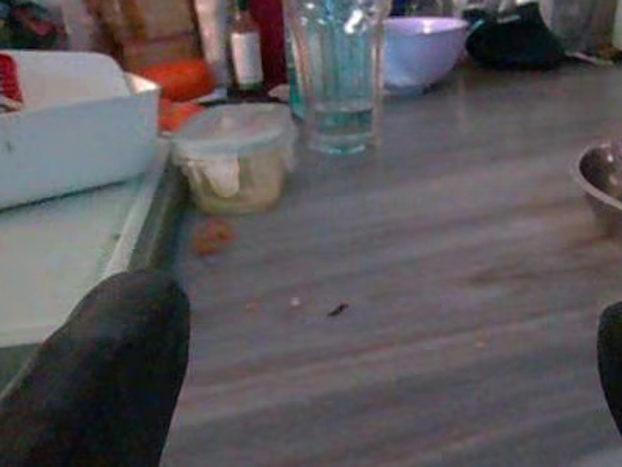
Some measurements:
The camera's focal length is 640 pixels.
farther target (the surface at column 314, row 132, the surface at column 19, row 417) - the surface at column 314, row 132
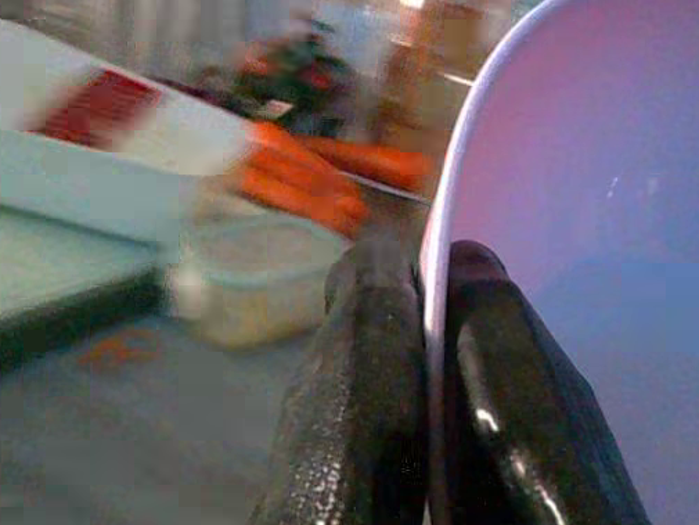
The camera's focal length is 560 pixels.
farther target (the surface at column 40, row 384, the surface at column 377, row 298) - the surface at column 40, row 384
